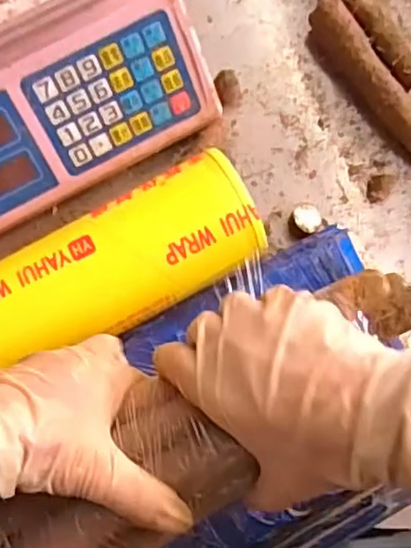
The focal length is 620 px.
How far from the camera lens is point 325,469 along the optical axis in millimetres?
289

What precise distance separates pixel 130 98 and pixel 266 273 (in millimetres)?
164

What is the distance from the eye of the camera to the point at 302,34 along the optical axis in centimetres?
54.0

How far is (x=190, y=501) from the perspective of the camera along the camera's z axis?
0.321m

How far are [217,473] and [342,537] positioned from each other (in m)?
0.109

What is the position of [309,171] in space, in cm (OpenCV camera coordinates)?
(8.5, -8.2, 51.0)

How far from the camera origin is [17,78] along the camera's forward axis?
1.432 ft

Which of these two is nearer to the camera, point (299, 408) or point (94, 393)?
point (299, 408)

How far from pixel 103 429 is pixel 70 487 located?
3.4cm

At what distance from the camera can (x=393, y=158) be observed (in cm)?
51.5

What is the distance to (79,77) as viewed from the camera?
451mm

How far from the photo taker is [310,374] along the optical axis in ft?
0.958

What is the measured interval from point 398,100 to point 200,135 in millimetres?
157

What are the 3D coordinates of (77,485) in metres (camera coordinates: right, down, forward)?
(-0.064, 0.106, 0.299)

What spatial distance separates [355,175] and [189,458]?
11.42 inches

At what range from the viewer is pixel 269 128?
51.9cm

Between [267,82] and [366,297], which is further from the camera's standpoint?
[267,82]

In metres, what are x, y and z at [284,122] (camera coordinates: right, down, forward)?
(0.065, -0.123, 0.520)

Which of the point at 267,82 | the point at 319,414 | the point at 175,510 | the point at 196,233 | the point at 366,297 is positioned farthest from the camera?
the point at 267,82

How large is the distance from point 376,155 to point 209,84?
0.148 metres

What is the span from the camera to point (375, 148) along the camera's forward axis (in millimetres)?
516

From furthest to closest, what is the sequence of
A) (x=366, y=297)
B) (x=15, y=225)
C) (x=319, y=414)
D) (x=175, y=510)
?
(x=15, y=225) > (x=366, y=297) > (x=175, y=510) > (x=319, y=414)

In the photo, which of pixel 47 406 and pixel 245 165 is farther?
pixel 245 165
